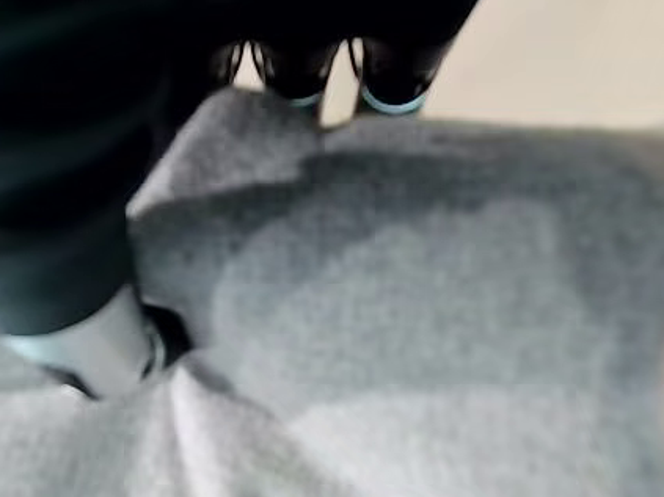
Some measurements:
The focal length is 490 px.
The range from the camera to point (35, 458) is 94 millimeters.
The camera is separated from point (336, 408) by 93 millimeters.
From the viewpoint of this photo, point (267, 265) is 94 millimeters away.
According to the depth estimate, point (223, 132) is 102 millimeters from the camera.
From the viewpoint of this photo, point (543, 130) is 98 millimeters away.
